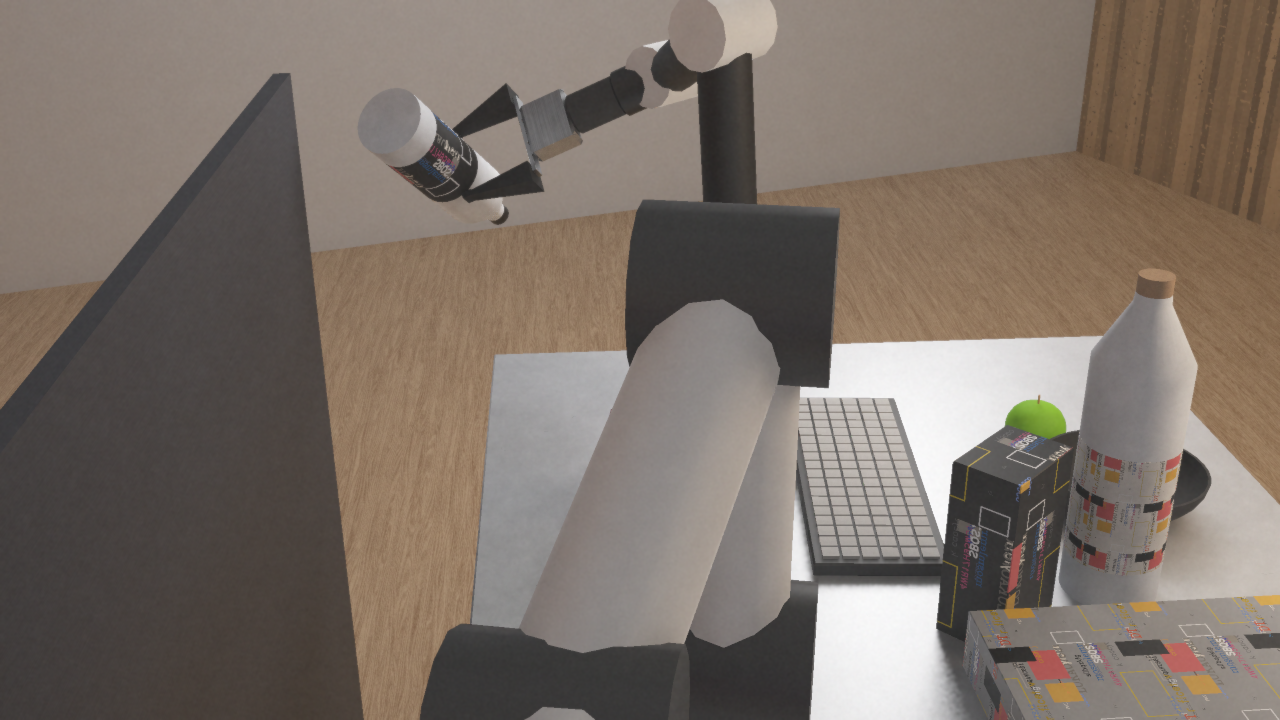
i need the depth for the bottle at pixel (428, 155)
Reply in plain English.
The depth of the bottle at pixel (428, 155) is 5.6 ft.
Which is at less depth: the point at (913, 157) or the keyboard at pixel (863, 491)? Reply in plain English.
In this photo, of the point at (913, 157) and the keyboard at pixel (863, 491), the one closer to the camera is the keyboard at pixel (863, 491).
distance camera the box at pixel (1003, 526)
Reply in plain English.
The distance between the lens and the box at pixel (1003, 526) is 3.7 ft.
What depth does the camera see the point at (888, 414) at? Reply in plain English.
Seen from the camera, the point at (888, 414) lies at a depth of 5.1 ft.
